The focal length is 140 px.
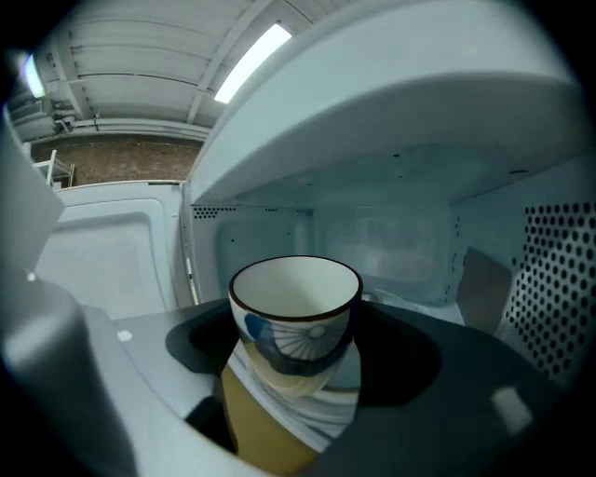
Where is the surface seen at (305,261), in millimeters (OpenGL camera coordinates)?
(6, -20, -116)

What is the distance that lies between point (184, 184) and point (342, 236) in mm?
285

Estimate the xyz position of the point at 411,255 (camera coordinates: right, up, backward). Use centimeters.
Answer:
(19.3, -3.1, -20.5)

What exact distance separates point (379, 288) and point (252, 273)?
0.820ft

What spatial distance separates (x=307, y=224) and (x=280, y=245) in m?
0.089

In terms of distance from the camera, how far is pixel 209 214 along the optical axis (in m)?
0.161

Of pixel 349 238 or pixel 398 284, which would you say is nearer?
pixel 398 284

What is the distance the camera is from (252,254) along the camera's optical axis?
8.71 inches

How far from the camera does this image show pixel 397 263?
223 mm

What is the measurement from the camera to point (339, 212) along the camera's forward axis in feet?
0.974

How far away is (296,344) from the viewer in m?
0.068

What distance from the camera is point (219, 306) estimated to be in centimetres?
8.3

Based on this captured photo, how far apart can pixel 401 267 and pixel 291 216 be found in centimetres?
23.4

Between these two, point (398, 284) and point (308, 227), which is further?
point (308, 227)

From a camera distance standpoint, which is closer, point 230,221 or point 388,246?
point 230,221

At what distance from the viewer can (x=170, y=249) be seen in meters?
0.132

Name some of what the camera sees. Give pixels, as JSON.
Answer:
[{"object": "cup", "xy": [296, 312]}]

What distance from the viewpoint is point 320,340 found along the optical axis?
0.230ft
